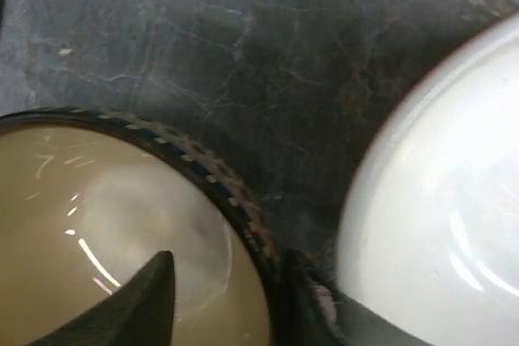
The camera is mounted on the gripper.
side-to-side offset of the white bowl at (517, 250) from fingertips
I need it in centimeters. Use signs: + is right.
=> 8
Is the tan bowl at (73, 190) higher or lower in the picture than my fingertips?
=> higher
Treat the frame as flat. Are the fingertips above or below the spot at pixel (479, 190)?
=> below
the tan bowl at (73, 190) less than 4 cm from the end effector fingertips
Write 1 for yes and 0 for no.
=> 0
